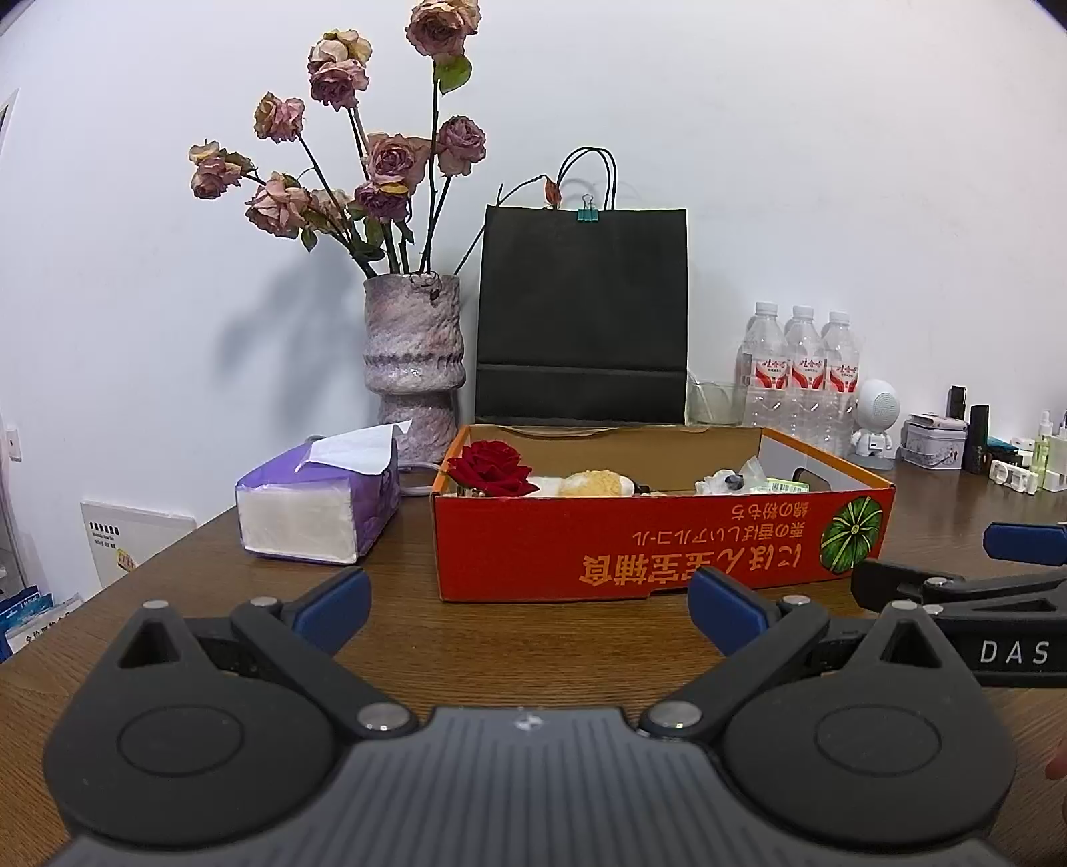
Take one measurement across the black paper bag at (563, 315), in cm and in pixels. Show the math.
Physical size ≈ 24.8 cm
Edge pixels: (479, 314), (686, 318)
Size in pixels = √((686 - 479)² + (318 - 314)²) = 207 px
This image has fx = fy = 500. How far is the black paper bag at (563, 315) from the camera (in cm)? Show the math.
Depth = focal length × physical size / size in pixels = 500 × 24.8 / 207 = 59.9 cm
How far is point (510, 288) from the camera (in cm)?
57.7
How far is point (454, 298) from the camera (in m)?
0.604
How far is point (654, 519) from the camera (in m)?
0.286
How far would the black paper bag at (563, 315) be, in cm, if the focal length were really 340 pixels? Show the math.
Depth = focal length × physical size / size in pixels = 340 × 24.8 / 207 = 40.7 cm
